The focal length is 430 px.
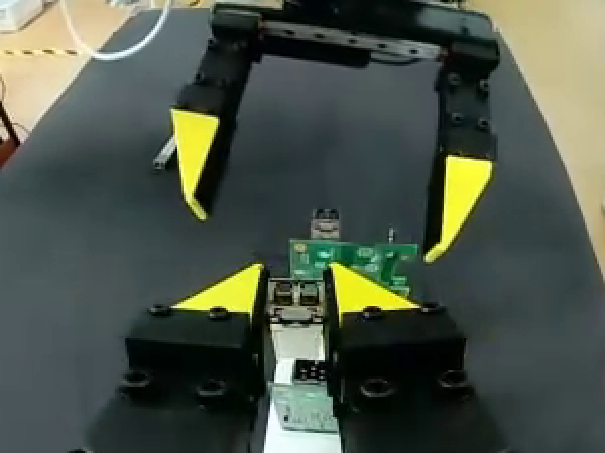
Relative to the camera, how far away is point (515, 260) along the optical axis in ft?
1.190

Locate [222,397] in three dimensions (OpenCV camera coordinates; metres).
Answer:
(-0.015, 0.034, 0.077)

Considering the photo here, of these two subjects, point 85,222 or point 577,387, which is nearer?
point 577,387

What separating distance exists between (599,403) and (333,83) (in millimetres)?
479

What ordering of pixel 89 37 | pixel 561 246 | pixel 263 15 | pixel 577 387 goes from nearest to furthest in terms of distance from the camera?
pixel 263 15 → pixel 577 387 → pixel 561 246 → pixel 89 37

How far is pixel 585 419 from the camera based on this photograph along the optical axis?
0.862ft

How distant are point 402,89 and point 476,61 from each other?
1.211 feet

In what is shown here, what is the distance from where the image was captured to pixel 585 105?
62.60 inches

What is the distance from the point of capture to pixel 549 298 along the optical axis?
335 millimetres

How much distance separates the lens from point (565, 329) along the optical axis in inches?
12.38

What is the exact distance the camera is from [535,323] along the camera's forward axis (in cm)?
32.3

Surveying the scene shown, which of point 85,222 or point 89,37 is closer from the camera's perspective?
point 85,222

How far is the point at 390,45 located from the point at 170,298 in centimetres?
27.7

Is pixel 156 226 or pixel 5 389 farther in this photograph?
pixel 156 226

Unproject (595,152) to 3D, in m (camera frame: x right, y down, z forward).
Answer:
(1.191, -0.228, 1.421)

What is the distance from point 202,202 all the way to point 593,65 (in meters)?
2.397

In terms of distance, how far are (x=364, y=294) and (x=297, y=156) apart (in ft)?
1.200

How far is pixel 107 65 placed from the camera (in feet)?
1.899

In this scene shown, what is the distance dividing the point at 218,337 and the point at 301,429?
20.3cm

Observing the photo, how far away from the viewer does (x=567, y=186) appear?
409 millimetres

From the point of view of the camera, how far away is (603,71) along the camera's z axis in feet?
5.719

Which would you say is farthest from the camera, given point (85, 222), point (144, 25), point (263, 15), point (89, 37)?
point (89, 37)

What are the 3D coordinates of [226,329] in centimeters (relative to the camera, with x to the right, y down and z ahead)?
(-1.6, 2.2, 8.7)
